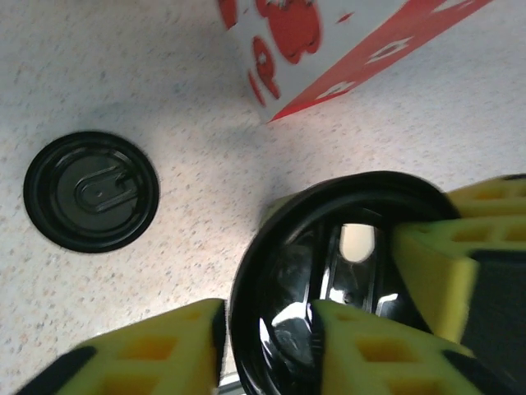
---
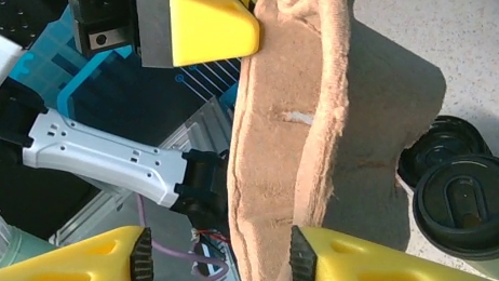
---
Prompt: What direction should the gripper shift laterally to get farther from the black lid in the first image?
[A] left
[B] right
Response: [B]

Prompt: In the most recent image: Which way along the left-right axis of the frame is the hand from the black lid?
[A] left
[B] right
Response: [A]

